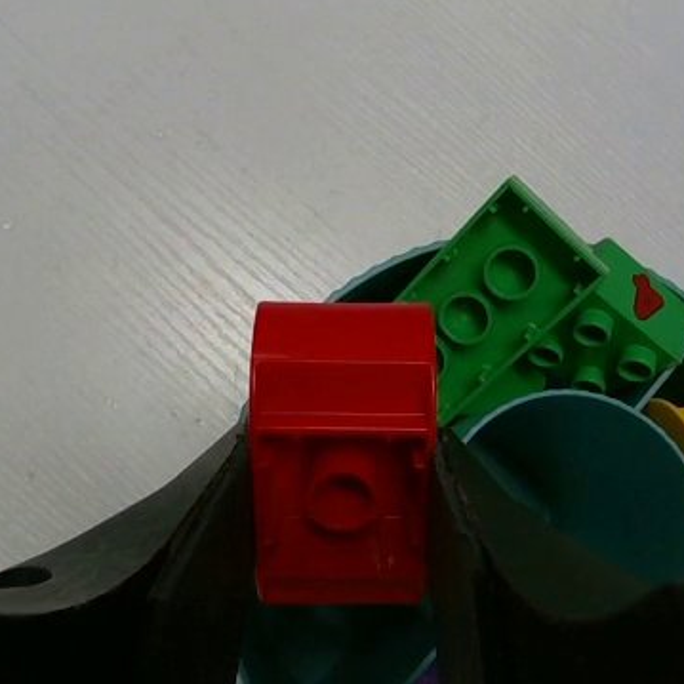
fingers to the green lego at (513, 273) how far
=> Roughly 60 mm
